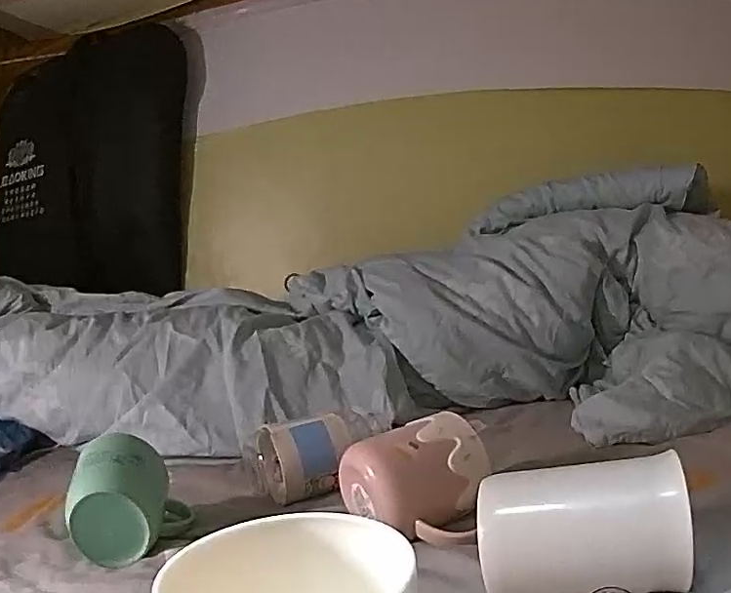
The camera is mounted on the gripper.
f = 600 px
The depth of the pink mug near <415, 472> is 40 cm.
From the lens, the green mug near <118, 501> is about 42 cm away.
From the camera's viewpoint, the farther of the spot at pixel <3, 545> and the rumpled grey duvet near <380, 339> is the rumpled grey duvet near <380, 339>.
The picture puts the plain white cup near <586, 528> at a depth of 27 cm.
